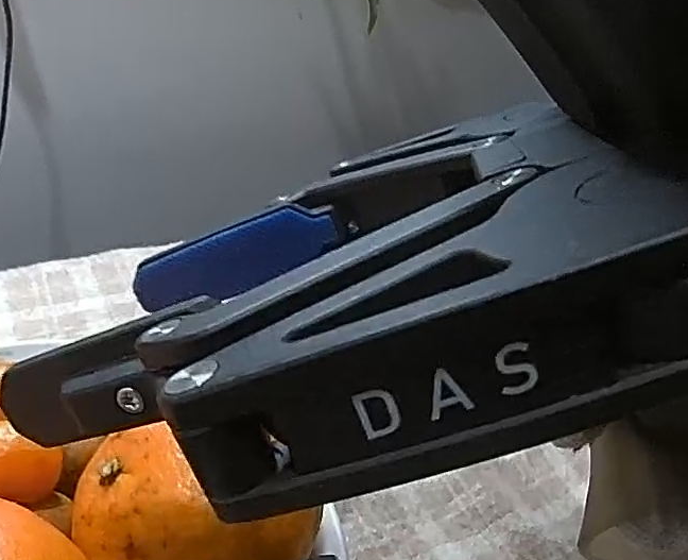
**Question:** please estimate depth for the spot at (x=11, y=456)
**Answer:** 16.2 centimeters

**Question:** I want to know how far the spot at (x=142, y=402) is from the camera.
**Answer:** 10.7 centimeters

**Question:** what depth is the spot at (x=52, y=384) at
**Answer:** 11.5 centimeters

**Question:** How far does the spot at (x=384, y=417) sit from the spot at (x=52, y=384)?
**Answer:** 7.4 centimeters

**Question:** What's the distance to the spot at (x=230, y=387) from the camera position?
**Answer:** 7.2 centimeters

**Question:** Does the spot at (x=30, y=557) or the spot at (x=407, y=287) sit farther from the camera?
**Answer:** the spot at (x=30, y=557)

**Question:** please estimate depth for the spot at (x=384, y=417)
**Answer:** 7.3 centimeters

